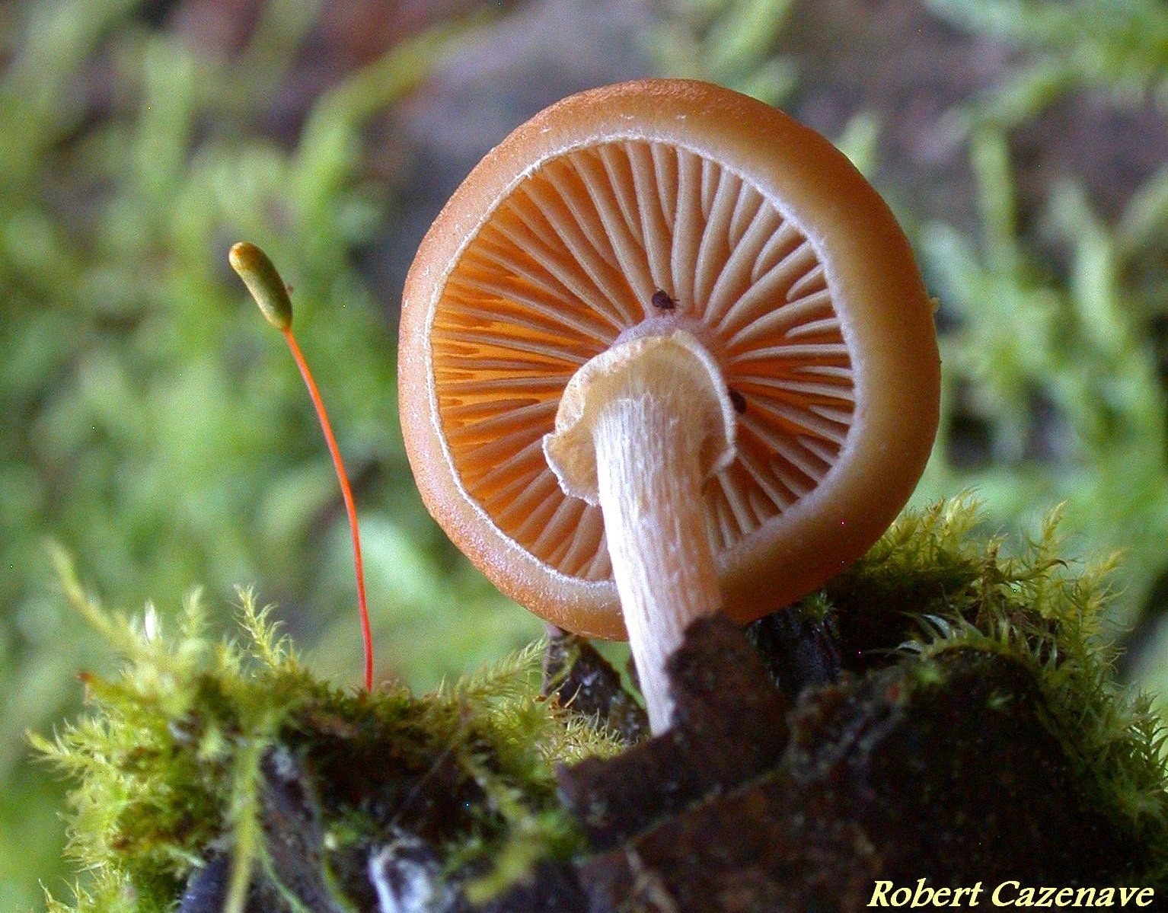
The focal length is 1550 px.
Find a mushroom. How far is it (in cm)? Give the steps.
Pixel: (666, 365)
Edges: (652, 724), (694, 84)
Size in pixels = sqrt((694 - 652)^2 + (724 - 84)^2) = 641 px
Physical size ≈ 2.5 cm
Depth = focal length * physical size / size in pixels = 1550 * 2.5 / 641 = 6.0 cm
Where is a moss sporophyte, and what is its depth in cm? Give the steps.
Pixel: (280, 319)
Edges: (253, 245), (371, 687)
Size in pixels = sqrt((371 - 253)^2 + (687 - 245)^2) = 457 px
Physical size ≈ 1.8 cm
Depth = focal length * physical size / size in pixels = 1550 * 1.8 / 457 = 6.1 cm
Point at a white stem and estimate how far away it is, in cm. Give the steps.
Pixel: (649, 485)
Edges: (638, 337), (666, 726)
Size in pixels = sqrt((666 - 638)^2 + (726 - 337)^2) = 390 px
Physical size ≈ 1.5 cm
Depth = focal length * physical size / size in pixels = 1550 * 1.5 / 390 = 6.0 cm
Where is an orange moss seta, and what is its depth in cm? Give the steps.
Pixel: (347, 502)
Edges: (288, 327), (371, 687)
Size in pixels = sqrt((371 - 288)^2 + (687 - 327)^2) = 369 px
Physical size ≈ 1.4 cm
Depth = focal length * physical size / size in pixels = 1550 * 1.4 / 369 = 5.9 cm
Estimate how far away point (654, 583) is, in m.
0.06
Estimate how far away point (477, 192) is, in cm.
6.0
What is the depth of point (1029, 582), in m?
0.06
